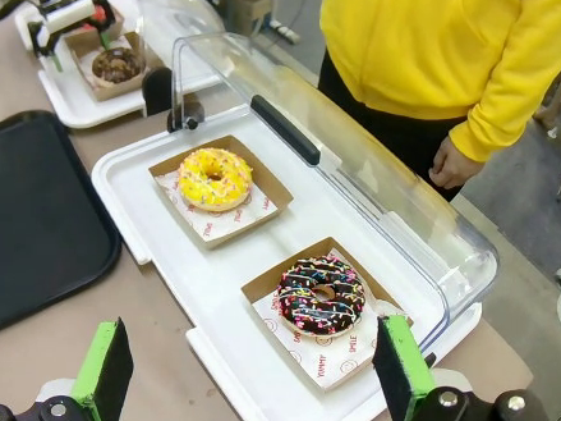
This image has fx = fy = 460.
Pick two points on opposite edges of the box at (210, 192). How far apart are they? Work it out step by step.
Actual size ≈ 13.1 cm
Endpoints: (175, 211), (262, 165)
Size in the image = √((262 − 175)² + (211 − 165)²) = 98 px
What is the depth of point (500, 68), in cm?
54.8
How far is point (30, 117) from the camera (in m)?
0.659
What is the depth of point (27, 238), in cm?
51.7
